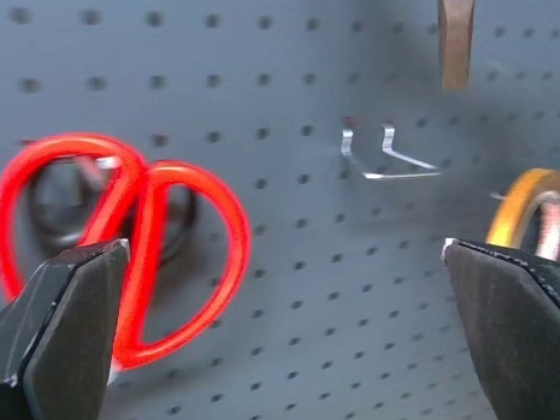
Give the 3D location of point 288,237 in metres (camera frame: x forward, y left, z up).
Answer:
(0.248, -0.004, -0.014)

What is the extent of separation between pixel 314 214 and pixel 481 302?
0.518ft

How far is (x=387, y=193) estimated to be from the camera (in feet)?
0.89

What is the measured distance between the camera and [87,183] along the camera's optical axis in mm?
178

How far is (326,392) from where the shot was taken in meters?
0.30

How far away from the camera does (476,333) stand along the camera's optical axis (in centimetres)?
9.7

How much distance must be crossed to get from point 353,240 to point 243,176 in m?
0.08

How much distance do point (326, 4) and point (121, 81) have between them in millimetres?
101

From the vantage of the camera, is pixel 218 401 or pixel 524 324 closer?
pixel 524 324

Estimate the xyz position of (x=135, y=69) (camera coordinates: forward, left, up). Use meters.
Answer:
(0.189, 0.059, 0.057)

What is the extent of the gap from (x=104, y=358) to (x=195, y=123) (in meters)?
0.14

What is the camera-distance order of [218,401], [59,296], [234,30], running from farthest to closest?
1. [218,401]
2. [234,30]
3. [59,296]

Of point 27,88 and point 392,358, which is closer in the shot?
point 27,88

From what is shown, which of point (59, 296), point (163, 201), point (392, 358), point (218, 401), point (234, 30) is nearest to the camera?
point (59, 296)

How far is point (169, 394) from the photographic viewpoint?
0.24 m

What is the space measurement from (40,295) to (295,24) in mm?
180

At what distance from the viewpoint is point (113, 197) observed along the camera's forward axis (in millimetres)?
159

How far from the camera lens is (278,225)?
24.3 cm

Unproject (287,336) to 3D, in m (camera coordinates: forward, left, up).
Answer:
(0.268, -0.004, -0.071)

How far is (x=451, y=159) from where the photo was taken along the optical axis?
0.28 meters

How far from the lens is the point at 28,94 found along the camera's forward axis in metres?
0.17

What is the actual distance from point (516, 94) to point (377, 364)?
18.8cm

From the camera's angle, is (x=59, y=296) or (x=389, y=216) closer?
(x=59, y=296)
